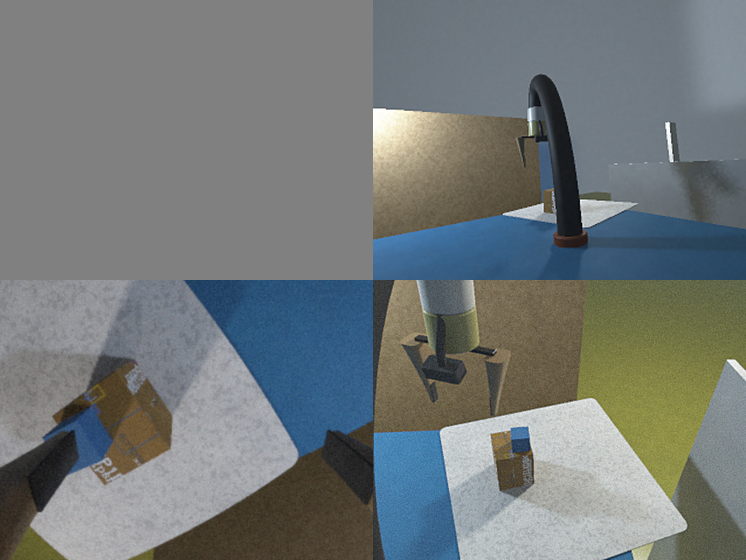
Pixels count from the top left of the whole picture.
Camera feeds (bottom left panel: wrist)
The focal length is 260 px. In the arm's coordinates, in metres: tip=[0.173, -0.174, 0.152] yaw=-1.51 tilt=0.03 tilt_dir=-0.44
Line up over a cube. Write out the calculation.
Cube: pixel (86, 437)
Where the gripper would land: (187, 374)
Gap right in the picture ≈ -0.076 m
Gap up in the picture ≈ -0.024 m
Picture right, in the arm's axes = (cos(yaw), sin(yaw)) = (cos(-1.51), sin(-1.51)) = (0.061, -0.998)
Picture up, in the arm's axes = (-sin(yaw), cos(yaw)) = (0.998, 0.061)
Move = gap right * picture right + gap up * picture up = -0.076 * (0.061, -0.998) + (-0.024) * (0.998, 0.061) = (-0.029, 0.074) m
Target = tip + move = (0.173, -0.174) + (-0.029, 0.074) = (0.144, -0.100) m
Distance to move = sqrt((-0.029)^2 + 0.074^2) = 0.079 m
Lined up before moving (within 0.02 m)? 0.079 >= 0.02, so no
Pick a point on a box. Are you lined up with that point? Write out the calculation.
Box: pixel (126, 420)
Where the gripper would land: (187, 374)
Gap right in the picture ≈ -0.054 m
Gap up in the picture ≈ -0.024 m
Picture right, in the arm's axes = (cos(yaw), sin(yaw)) = (cos(-1.51), sin(-1.51)) = (0.061, -0.998)
Picture up, in the arm's axes = (-sin(yaw), cos(yaw)) = (0.998, 0.061)
Move = gap right * picture right + gap up * picture up = -0.054 * (0.061, -0.998) + (-0.024) * (0.998, 0.061) = (-0.027, 0.052) m
Target = tip + move = (0.173, -0.174) + (-0.027, 0.052) = (0.146, -0.122) m
Distance to move = sqrt((-0.027)^2 + 0.052^2) = 0.059 m
Lined up (within 0.02 m)? 0.059 >= 0.02, so no
